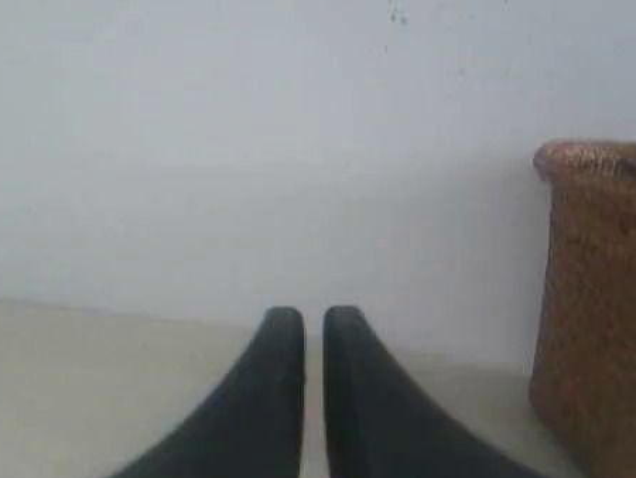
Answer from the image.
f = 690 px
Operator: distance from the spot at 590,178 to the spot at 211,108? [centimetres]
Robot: 34.0 centimetres
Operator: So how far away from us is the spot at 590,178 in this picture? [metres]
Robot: 0.477 metres
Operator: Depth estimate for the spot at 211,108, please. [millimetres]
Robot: 643 millimetres
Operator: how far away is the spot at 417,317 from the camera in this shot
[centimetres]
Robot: 69.2 centimetres
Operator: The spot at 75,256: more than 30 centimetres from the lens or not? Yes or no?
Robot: yes
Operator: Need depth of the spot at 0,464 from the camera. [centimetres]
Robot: 46.2 centimetres
